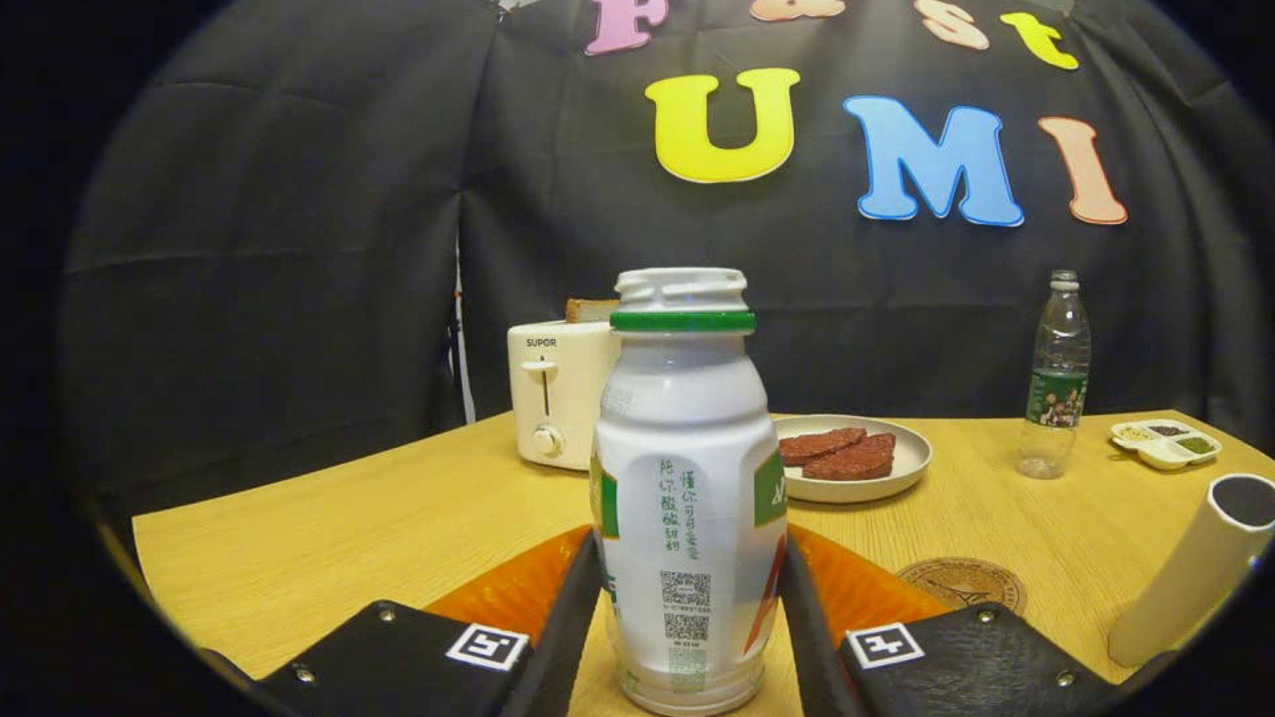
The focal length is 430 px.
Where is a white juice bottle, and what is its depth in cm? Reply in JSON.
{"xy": [685, 491], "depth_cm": 9.5}
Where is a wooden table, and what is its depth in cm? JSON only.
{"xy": [365, 530], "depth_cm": 22.8}
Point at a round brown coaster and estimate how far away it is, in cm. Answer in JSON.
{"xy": [964, 583], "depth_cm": 16.4}
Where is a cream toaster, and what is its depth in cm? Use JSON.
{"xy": [557, 391], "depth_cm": 36.7}
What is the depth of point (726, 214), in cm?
70.7
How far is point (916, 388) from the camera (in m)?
0.660
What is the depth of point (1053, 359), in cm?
28.8
